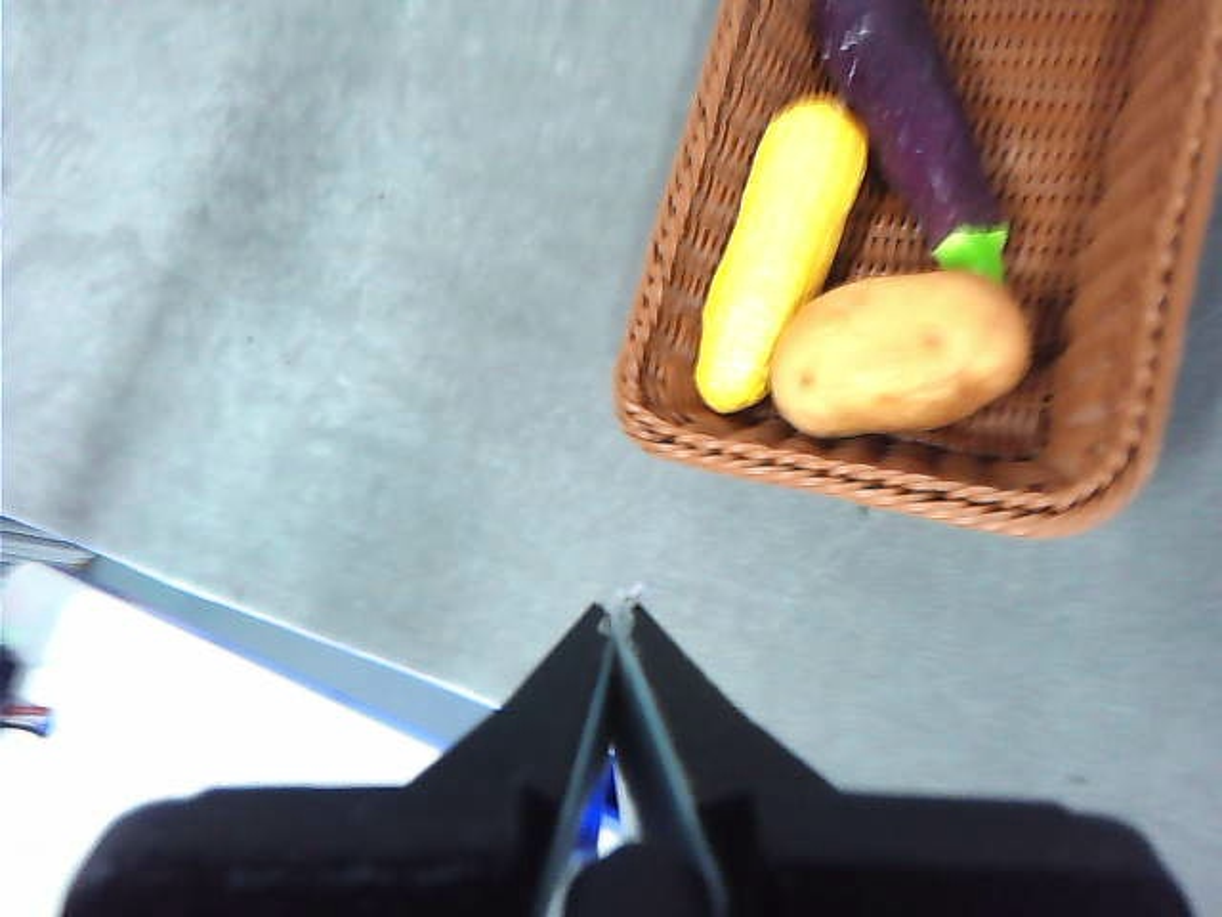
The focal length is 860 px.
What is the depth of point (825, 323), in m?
0.320
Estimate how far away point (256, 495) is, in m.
0.499
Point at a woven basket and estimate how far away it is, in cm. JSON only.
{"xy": [1117, 440], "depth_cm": 26.9}
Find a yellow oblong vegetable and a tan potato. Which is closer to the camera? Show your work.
Yellow oblong vegetable: pixel (781, 251), depth: about 34.8 cm
Tan potato: pixel (898, 352), depth: about 30.6 cm
Depths: 30.6 < 34.8
Answer: tan potato
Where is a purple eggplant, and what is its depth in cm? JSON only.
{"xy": [907, 115], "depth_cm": 34.5}
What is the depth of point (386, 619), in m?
0.443
